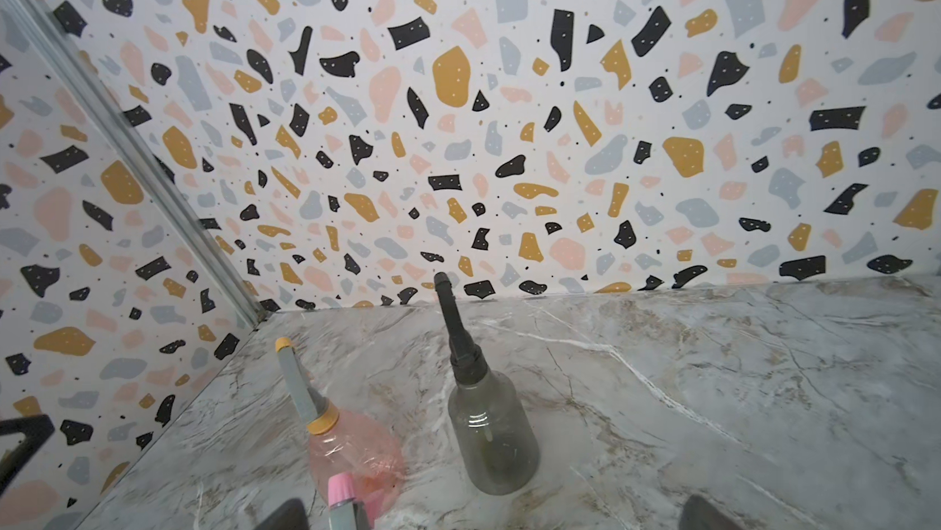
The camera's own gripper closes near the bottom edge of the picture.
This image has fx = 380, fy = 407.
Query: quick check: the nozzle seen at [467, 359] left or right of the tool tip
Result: left
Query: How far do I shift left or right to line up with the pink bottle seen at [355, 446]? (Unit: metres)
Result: left 0.143
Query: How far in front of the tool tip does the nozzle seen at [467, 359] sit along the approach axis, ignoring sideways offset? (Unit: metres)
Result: 0.204
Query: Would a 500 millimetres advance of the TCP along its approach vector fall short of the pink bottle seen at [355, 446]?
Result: no
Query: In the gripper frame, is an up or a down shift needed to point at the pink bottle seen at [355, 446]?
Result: down
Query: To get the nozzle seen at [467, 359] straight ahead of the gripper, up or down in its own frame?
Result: down
